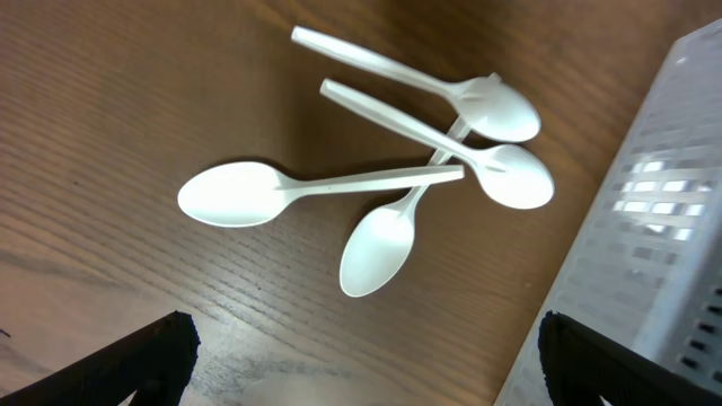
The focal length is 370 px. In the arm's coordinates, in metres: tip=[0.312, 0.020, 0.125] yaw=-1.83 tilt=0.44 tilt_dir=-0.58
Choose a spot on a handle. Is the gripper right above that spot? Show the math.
Handle: at (322, 43)
Going straight down, the gripper lands at: (329, 249)
Error right in the picture ≈ -0.005 m
Error up in the picture ≈ 0.126 m
Picture right, in the arm's axes = (cos(yaw), sin(yaw)) = (cos(-1.83), sin(-1.83)) = (-0.256, -0.967)
Picture up, in the arm's axes = (-sin(yaw), cos(yaw)) = (0.967, -0.256)
Move = error right · picture right + error up · picture up = -0.005 · (-0.256, -0.967) + 0.126 · (0.967, -0.256) = (0.123, -0.027) m
Goal = tip + move = (0.312, 0.020) + (0.123, -0.027) = (0.435, -0.007) m
Distance to move = √(0.123² + (-0.027)²) = 0.126 m
Lined up (within 0.02 m)? 0.126 ≥ 0.02, so no
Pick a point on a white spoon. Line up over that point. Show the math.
White spoon: at (237, 195)
Going straight down, the gripper lands at: (329, 249)
Error right in the picture ≈ -0.054 m
Error up in the picture ≈ 0.033 m
Picture right, in the arm's axes = (cos(yaw), sin(yaw)) = (cos(-1.83), sin(-1.83)) = (-0.256, -0.967)
Picture up, in the arm's axes = (-sin(yaw), cos(yaw)) = (0.967, -0.256)
Move = error right · picture right + error up · picture up = -0.054 · (-0.256, -0.967) + 0.033 · (0.967, -0.256) = (0.046, 0.044) m
Goal = tip + move = (0.312, 0.020) + (0.046, 0.044) = (0.358, 0.064) m
Distance to move = √(0.046² + 0.044²) = 0.064 m
Lined up before the move (within 0.02 m)? 0.064 ≥ 0.02, so no
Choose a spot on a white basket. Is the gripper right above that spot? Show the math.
White basket: at (637, 283)
Going straight down, the gripper lands at: (329, 249)
Error right in the picture ≈ 0.153 m
Error up in the picture ≈ -0.009 m
Picture right, in the arm's axes = (cos(yaw), sin(yaw)) = (cos(-1.83), sin(-1.83)) = (-0.256, -0.967)
Picture up, in the arm's axes = (-sin(yaw), cos(yaw)) = (0.967, -0.256)
Move = error right · picture right + error up · picture up = 0.153 · (-0.256, -0.967) + (-0.009) · (0.967, -0.256) = (-0.048, -0.146) m
Goal = tip + move = (0.312, 0.020) + (-0.048, -0.146) = (0.264, -0.126) m
Distance to move = √((-0.048)² + (-0.146)²) = 0.154 m
Lined up (within 0.02 m)? 0.154 ≥ 0.02, so no
